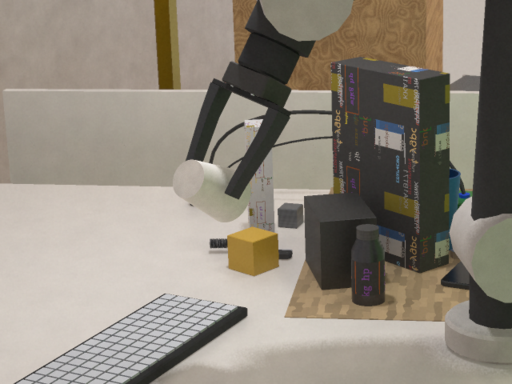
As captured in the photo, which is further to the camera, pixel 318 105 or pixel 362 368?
pixel 318 105

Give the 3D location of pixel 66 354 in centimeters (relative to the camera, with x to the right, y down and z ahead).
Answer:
(-22.9, 19.7, 161.5)

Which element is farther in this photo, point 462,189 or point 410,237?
point 462,189

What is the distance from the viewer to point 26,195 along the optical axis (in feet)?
7.681

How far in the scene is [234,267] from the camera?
1930 mm

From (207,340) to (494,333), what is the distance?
355 mm

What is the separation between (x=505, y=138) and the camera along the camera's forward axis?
1.530 meters

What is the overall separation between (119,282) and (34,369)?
11.91 inches

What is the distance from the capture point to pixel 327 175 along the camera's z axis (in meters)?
2.524

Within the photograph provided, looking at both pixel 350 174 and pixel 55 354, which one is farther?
pixel 350 174

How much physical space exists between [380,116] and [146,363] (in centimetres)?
53.1

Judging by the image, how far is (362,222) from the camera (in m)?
1.819

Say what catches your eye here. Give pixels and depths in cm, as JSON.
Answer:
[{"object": "block", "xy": [290, 215], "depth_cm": 210.4}]

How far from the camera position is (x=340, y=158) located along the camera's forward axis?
197.5cm

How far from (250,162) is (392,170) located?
1.387ft

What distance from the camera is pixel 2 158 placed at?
4912 mm

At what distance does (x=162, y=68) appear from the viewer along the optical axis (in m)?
4.175

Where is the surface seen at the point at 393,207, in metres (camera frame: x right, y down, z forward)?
(0.195, 0.022, 1.904)
